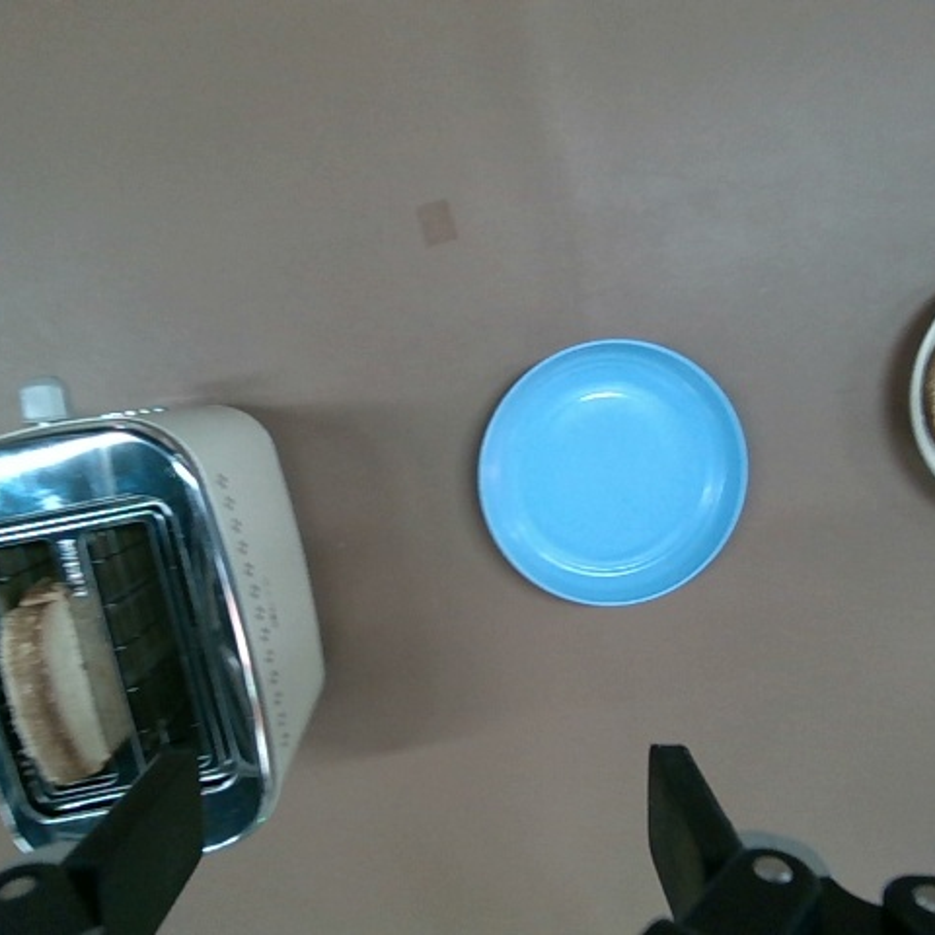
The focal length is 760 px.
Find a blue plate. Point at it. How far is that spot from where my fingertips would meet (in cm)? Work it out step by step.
Where the fingertips would meet: pixel (430, 761), depth ≈ 16.4 cm
Blue plate: pixel (612, 452), depth ≈ 56.8 cm
Forward = object depth − fingertip depth = 56.8 − 16.4 = 40.4 cm
Right of the fingertips ≈ 11.2 cm
Down from the fingertips ≈ -7.9 cm
Total distance = √(forward² + right² + down²) = √(40.4² + 11.2² + (-7.9)²) = 42.7 cm
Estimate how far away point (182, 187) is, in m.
0.54
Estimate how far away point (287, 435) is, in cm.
56.6
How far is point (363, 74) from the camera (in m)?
0.53
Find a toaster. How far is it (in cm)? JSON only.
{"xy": [156, 511], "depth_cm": 38.9}
